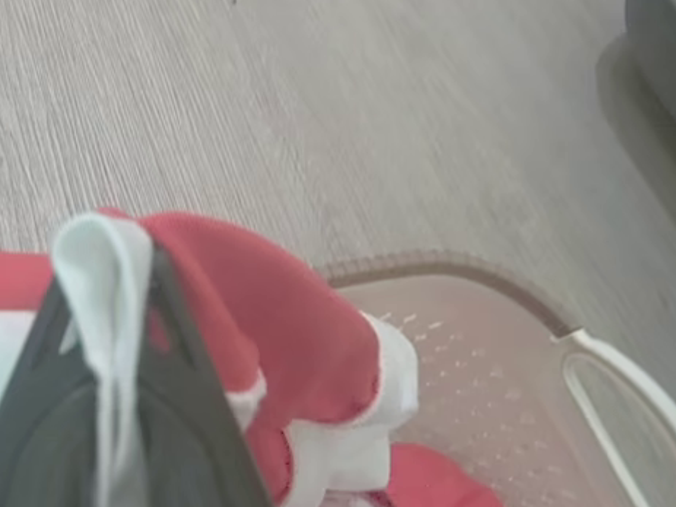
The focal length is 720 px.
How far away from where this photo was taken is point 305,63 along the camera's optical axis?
23.55 inches

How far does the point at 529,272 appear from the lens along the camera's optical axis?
0.581 meters

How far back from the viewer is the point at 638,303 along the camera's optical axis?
60.0 cm

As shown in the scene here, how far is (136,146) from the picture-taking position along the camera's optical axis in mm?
515

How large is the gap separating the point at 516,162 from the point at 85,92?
1.141 ft

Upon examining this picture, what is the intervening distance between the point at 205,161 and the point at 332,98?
0.415 feet

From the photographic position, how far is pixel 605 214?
626 mm

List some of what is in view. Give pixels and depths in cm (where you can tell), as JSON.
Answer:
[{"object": "cream basket", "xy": [644, 488], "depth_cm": 37.4}, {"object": "clothing", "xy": [286, 314]}]

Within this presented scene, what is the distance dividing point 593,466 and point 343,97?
1.078 ft

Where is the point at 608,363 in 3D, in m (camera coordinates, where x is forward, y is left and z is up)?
(0.370, -0.117, -0.048)

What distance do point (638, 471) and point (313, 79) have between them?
358mm

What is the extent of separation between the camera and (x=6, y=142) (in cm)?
47.9

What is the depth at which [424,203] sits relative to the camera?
578mm

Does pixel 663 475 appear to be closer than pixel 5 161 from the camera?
Yes

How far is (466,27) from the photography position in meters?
0.673

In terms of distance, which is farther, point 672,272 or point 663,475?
point 672,272

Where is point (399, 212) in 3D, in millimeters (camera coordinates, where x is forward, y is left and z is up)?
(567, -42, 32)

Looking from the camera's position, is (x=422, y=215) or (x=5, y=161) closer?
(x=5, y=161)
